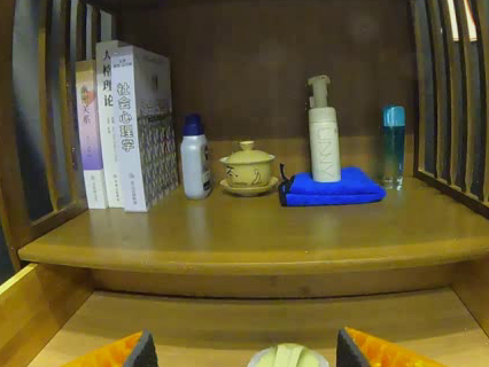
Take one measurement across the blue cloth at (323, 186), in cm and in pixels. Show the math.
Physical span ≈ 12.4 cm
Opposite edges: (289, 188), (378, 183)
Span in the image = √((378 - 289)² + (188 - 183)²) = 89 px
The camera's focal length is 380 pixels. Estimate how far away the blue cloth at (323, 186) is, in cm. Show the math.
Distance from the camera = focal length × physical span / span in the image = 380 × 12.4 / 89 = 52.9 cm
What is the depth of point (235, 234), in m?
0.399
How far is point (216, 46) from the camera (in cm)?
61.7
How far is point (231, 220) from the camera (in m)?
0.446
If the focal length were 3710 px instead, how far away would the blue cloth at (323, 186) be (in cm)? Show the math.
Distance from the camera = focal length × physical span / span in the image = 3710 × 12.4 / 89 = 516.9 cm
